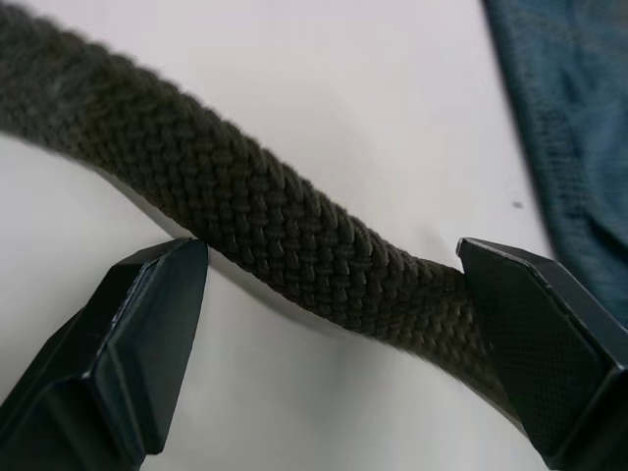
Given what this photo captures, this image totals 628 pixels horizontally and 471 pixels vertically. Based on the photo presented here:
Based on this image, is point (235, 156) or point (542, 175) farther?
point (542, 175)

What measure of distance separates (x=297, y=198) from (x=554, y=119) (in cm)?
17.6

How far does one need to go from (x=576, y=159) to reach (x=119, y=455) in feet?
0.732

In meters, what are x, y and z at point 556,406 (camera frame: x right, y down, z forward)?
(0.041, 0.029, 0.064)

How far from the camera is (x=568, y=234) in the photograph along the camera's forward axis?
0.588 ft

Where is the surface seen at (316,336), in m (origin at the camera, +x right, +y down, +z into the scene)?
(0.001, 0.030, 0.115)

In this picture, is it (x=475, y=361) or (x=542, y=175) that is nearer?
(x=475, y=361)

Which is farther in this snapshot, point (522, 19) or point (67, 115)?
point (522, 19)

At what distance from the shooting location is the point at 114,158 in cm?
9.3

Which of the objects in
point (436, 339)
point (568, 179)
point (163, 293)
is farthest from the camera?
point (568, 179)

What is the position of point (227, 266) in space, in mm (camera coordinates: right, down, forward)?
(-25, 9, 112)

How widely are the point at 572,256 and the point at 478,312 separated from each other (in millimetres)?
117

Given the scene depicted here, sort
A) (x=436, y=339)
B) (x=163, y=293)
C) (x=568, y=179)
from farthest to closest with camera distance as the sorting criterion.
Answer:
(x=568, y=179) → (x=436, y=339) → (x=163, y=293)

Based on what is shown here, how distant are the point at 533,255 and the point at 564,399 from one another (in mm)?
28

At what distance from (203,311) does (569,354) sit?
0.085 m

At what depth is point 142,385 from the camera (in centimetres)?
6.3

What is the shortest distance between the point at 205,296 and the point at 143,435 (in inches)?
1.82

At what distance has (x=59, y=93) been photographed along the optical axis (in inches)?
3.48

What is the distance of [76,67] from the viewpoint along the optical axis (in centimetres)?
8.9

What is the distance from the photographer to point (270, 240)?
0.092 meters

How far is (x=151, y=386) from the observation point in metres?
0.066

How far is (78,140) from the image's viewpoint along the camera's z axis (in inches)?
3.64

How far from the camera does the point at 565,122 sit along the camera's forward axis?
0.200m
